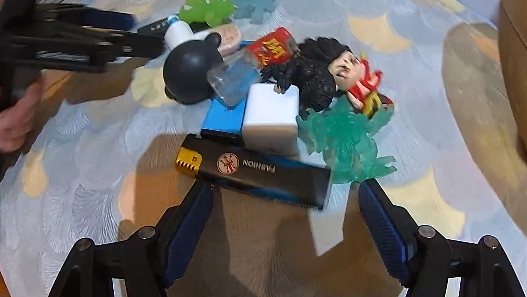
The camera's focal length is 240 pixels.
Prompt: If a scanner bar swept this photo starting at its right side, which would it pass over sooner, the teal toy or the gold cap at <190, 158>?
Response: The teal toy.

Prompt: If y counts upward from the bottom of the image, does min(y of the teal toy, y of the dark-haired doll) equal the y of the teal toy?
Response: Yes.

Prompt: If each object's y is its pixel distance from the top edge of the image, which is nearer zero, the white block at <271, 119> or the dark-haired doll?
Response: The dark-haired doll.

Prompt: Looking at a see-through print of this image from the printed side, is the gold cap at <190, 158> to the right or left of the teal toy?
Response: Left.

